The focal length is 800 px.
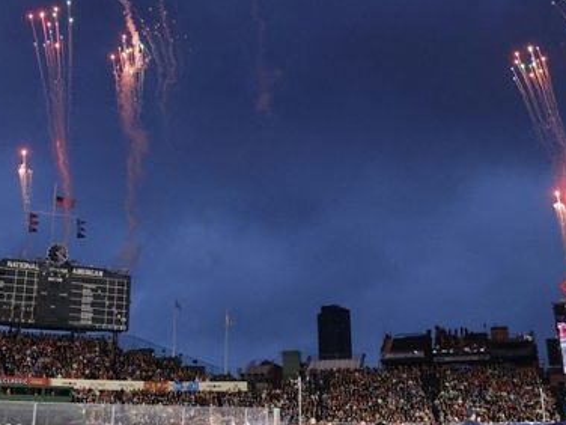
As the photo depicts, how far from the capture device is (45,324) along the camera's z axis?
59255mm

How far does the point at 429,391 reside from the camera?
66.6 meters

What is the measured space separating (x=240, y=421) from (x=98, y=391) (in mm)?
28519

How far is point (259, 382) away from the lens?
69495 mm

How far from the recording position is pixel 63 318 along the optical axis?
196ft

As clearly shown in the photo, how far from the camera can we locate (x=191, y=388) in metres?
61.7

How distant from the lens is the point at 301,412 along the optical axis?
55719mm

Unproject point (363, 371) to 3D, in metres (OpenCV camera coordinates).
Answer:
(7.28, 13.97, 74.51)

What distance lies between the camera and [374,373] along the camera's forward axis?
73.3m

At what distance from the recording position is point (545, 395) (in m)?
61.1

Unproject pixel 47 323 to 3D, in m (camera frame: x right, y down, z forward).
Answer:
(-17.08, 7.71, 59.27)

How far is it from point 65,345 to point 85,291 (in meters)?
4.25

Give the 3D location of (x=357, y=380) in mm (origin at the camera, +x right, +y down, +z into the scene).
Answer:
(6113, 13412, 67707)

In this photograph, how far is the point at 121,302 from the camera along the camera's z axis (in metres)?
62.3
